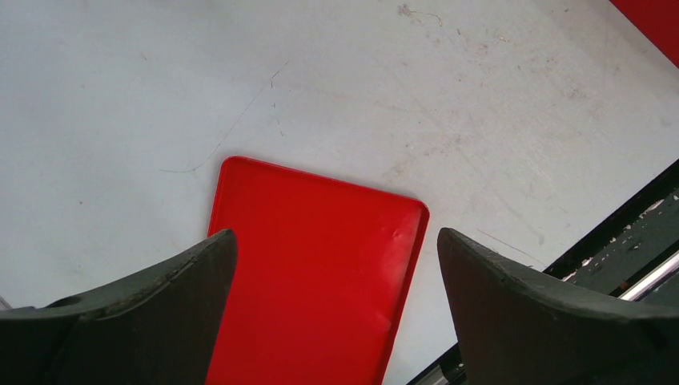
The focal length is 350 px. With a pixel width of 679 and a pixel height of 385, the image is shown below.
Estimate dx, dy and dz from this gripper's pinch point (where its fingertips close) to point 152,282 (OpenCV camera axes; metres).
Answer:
(-0.046, 0.005, -0.063)

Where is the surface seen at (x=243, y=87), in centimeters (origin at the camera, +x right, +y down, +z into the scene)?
(-9.4, -10.0, 32.5)

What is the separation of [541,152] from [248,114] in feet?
0.91

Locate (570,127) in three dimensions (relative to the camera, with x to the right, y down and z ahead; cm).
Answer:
(20.8, -6.0, 31.1)

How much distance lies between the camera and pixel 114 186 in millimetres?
344

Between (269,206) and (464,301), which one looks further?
(269,206)

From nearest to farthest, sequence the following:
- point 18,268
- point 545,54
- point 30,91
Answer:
point 545,54 → point 30,91 → point 18,268

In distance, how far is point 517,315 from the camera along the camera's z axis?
0.08m

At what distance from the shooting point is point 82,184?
0.35m

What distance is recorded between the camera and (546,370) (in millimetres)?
72

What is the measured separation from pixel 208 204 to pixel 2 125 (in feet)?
0.73

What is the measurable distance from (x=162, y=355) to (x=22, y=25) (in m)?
0.41

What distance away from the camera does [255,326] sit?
1.150 ft

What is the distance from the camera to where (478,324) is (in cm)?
10.6

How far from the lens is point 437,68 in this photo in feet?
1.02

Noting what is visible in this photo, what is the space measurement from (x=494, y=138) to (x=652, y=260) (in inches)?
7.39

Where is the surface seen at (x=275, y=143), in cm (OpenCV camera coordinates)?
(-6.4, -4.7, 32.9)

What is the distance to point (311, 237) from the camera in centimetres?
33.6

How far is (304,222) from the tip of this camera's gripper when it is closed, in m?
0.19

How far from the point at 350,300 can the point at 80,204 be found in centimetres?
29.2

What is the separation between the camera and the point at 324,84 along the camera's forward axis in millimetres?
320

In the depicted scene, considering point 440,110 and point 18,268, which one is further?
point 18,268

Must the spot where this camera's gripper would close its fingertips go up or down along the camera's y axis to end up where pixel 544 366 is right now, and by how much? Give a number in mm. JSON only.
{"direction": "down", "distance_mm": 19}

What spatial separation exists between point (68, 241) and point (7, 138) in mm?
119

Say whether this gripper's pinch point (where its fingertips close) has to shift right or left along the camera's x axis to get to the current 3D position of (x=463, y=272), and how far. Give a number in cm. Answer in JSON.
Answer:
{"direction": "right", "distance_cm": 4.4}

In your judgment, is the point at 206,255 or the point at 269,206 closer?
the point at 206,255

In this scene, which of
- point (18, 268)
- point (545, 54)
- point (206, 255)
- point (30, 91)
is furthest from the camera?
point (18, 268)
